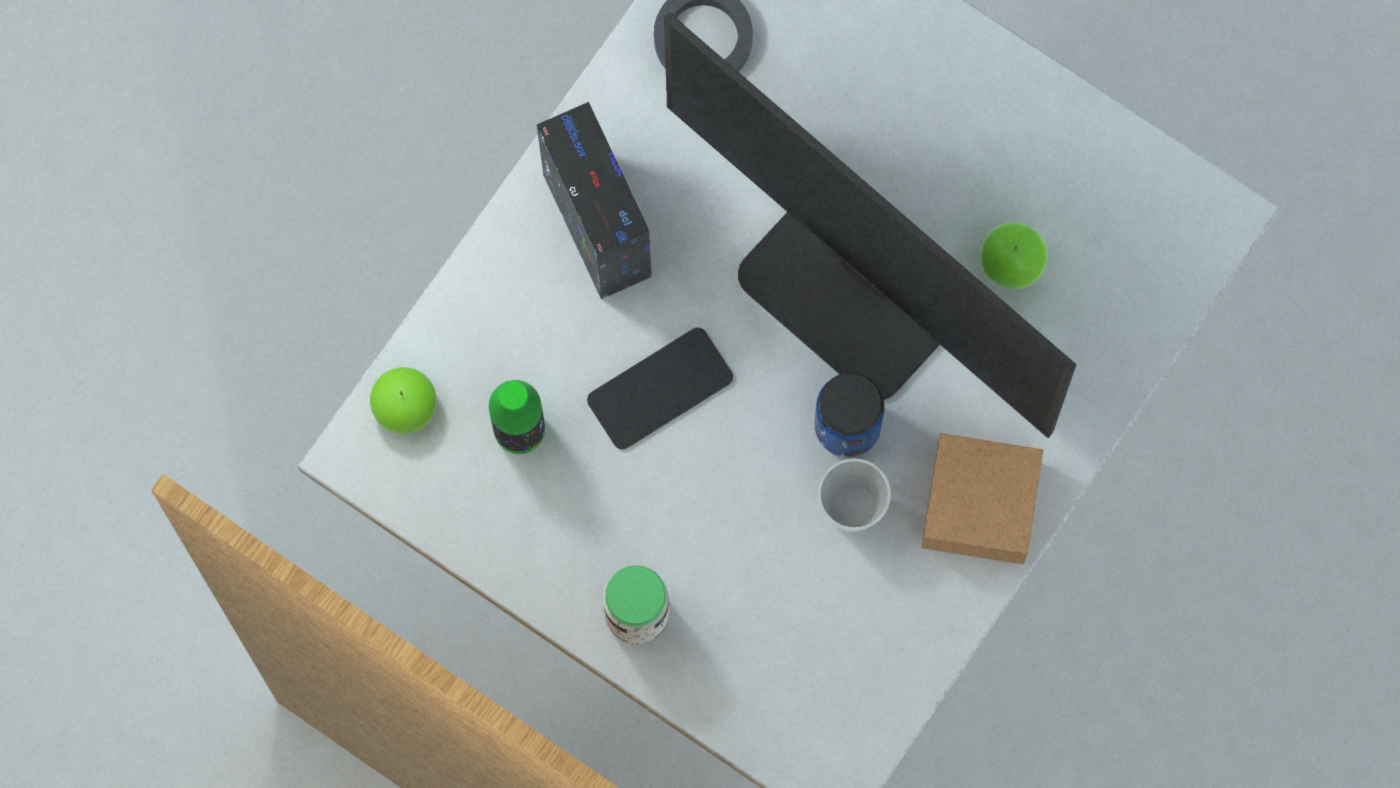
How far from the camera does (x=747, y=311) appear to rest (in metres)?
5.166

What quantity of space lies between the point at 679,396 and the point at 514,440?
19.6 cm

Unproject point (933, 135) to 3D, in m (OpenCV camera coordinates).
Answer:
(0.254, -0.281, 5.207)

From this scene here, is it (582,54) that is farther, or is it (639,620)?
(582,54)

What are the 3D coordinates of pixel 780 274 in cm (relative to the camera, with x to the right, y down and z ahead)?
(8.7, -12.9, 516.4)

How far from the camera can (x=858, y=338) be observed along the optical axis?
5.149 m

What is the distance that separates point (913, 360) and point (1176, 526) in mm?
965

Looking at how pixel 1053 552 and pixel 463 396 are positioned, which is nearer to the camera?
pixel 463 396

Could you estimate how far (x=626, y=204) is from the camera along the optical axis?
4977mm

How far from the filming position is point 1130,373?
5151mm

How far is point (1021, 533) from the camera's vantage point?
5.047 m

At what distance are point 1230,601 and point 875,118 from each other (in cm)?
107.1

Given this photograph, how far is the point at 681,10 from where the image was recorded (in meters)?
5.228

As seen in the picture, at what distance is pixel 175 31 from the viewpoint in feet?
20.184

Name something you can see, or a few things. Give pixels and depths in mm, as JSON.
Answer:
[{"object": "jar", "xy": [636, 604], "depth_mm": 4986}]

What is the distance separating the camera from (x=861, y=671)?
508.3 cm

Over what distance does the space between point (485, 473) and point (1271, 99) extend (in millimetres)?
1463

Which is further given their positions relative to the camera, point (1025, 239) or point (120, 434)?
point (120, 434)
